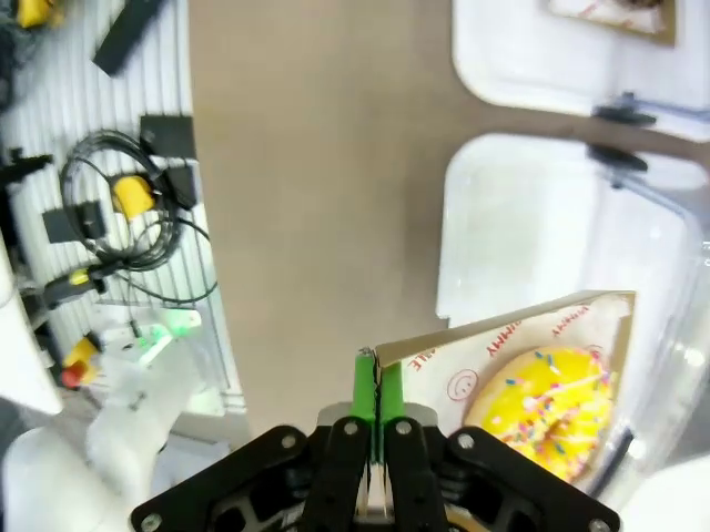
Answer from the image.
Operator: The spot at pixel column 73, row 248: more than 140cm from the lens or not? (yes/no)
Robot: No
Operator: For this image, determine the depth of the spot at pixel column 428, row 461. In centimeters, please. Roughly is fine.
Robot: About 9cm
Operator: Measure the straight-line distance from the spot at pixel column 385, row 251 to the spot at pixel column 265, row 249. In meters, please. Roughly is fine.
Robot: About 0.12m
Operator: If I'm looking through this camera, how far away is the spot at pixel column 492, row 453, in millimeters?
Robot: About 90mm
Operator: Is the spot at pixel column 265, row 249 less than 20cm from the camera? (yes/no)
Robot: No
